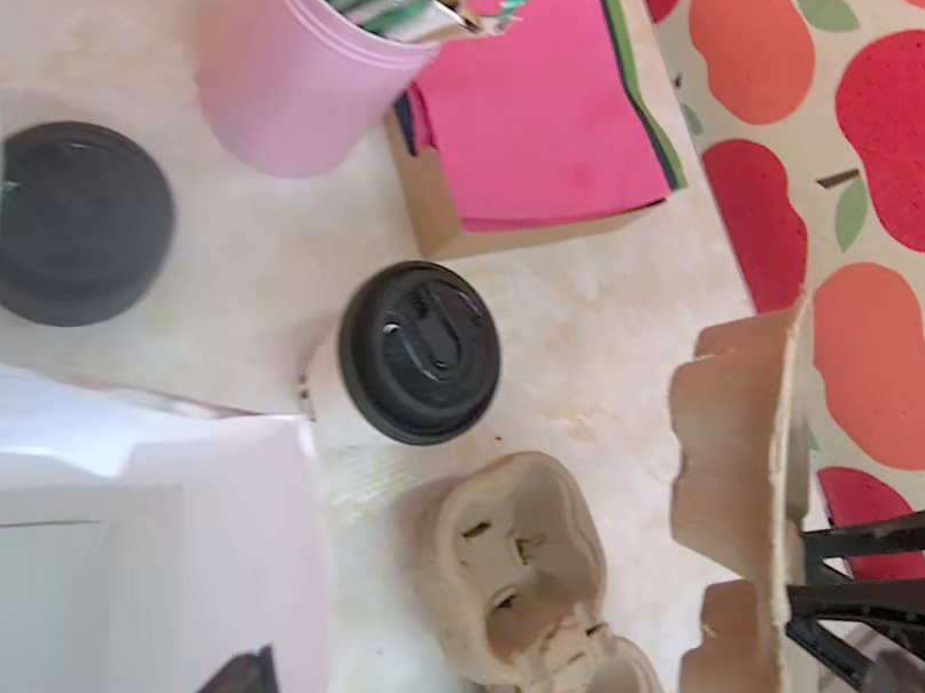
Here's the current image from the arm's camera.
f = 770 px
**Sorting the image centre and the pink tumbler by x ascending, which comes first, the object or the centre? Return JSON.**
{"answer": "the object"}

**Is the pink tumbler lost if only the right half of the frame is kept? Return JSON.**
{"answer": "yes"}

